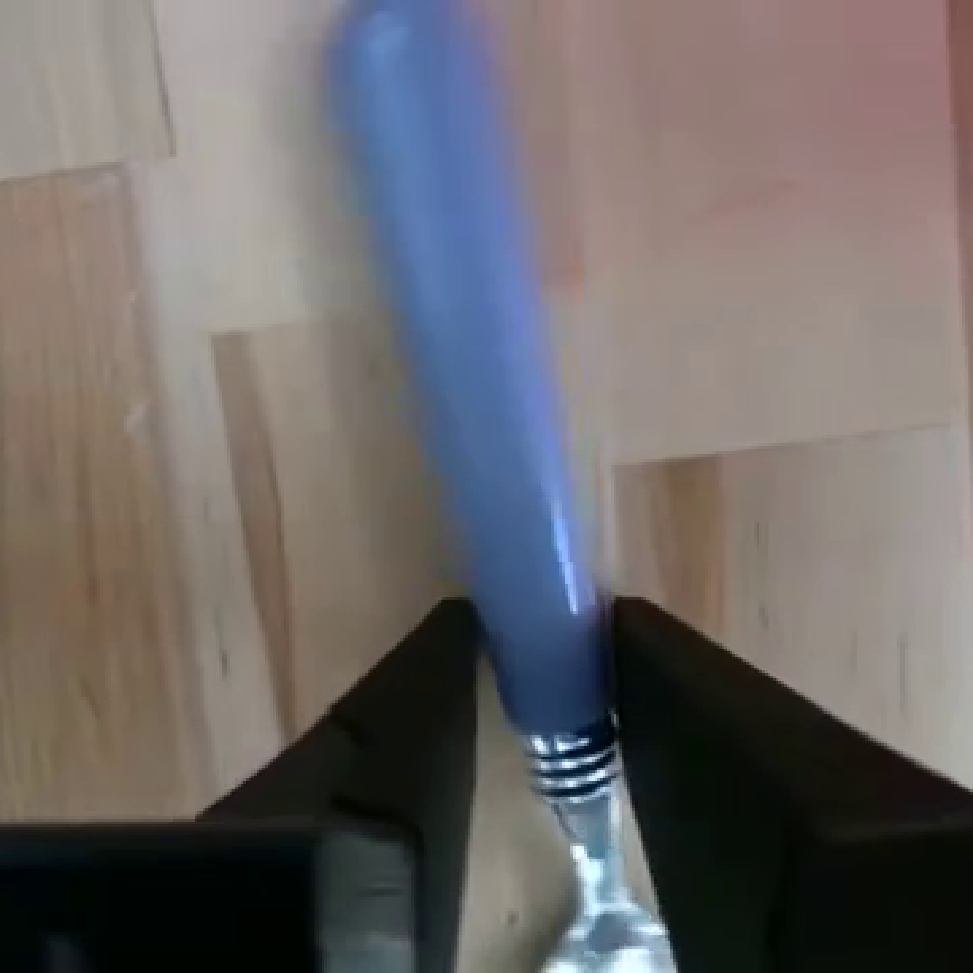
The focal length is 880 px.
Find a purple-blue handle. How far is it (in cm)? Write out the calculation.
Position in the image: (414, 95)
Edges: (416, 380), (546, 345)
Size in the image = √((546 - 416)² + (380 - 345)²) = 135 px
Real size ≈ 1.4 cm
Depth = focal length · real size / size in the image = 880 · 1.4 / 135 = 9.1 cm
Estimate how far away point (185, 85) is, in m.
0.092
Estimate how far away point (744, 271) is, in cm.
9.5
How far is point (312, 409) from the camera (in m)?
0.098
